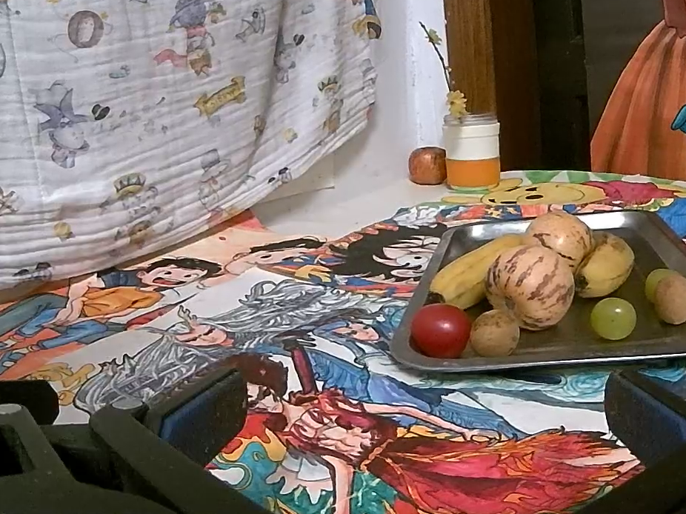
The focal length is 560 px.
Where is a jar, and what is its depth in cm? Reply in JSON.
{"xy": [470, 137], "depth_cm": 76.6}
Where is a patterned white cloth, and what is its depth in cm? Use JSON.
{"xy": [100, 4], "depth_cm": 39.7}
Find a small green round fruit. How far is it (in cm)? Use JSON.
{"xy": [614, 318], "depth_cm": 29.0}
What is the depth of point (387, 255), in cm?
50.0
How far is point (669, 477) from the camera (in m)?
0.064
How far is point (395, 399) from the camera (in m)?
0.263
